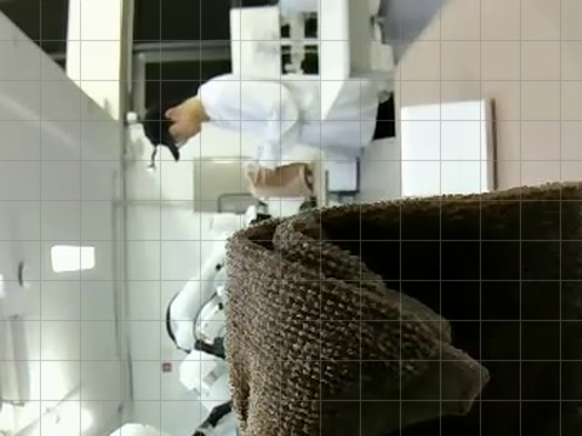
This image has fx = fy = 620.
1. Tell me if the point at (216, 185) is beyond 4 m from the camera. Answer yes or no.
yes
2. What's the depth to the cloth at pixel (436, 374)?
0.11 m
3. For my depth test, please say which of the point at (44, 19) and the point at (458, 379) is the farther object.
the point at (44, 19)
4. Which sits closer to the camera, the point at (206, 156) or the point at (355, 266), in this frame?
the point at (355, 266)
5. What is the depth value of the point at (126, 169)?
6.44 m
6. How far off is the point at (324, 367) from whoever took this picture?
0.11 m
